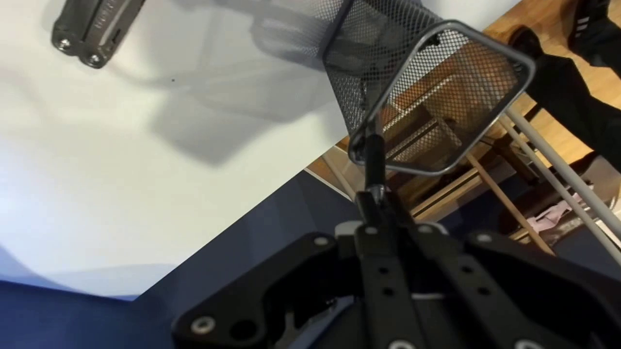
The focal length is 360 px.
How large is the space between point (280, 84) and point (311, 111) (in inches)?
1.66

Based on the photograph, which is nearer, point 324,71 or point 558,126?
point 324,71

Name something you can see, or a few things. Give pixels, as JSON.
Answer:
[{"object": "black pen", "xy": [375, 160]}]

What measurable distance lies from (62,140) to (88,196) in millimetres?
66

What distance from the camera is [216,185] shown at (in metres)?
0.360

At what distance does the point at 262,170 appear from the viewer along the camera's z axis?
36.3cm

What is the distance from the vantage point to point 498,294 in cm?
8.7

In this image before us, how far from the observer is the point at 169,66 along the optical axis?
0.261 meters

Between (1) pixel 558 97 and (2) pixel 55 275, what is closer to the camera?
(2) pixel 55 275

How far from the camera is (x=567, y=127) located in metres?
1.217

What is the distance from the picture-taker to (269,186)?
1.258 ft

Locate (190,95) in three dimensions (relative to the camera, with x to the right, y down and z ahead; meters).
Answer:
(-0.096, -0.064, 0.282)

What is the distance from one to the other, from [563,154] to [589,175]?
0.891m

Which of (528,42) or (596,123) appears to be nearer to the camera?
(596,123)

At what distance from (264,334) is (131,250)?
1.199 ft

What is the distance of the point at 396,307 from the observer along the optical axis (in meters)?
0.082

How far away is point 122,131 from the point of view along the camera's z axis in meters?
0.288

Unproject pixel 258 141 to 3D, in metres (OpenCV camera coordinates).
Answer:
(-0.051, -0.033, 0.334)
